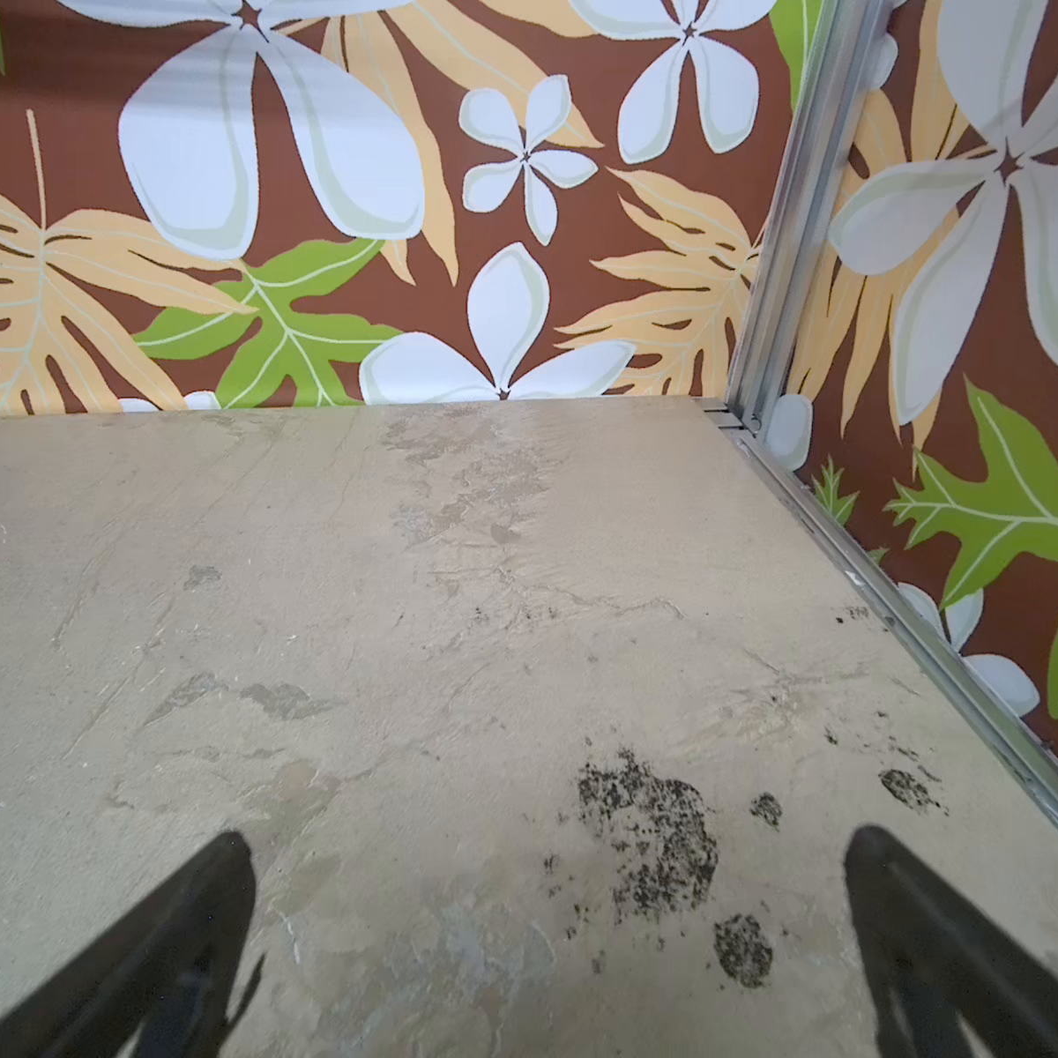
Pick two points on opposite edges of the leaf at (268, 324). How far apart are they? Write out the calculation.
Real span ≈ 16.0 cm
Edges: (141, 331), (366, 320)
Span in pixels = sqrt((366 - 141)^2 + (331 - 320)^2) = 225 px
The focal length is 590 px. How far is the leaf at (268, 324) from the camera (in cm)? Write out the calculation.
Depth = focal length * real span / span in pixels = 590 * 16.0 / 225 = 42.0 cm
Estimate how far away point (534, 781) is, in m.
0.225
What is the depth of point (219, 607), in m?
0.282
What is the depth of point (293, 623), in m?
0.277
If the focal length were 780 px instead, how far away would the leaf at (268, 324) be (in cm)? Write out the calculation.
Depth = focal length * real span / span in pixels = 780 * 16.0 / 225 = 55.5 cm
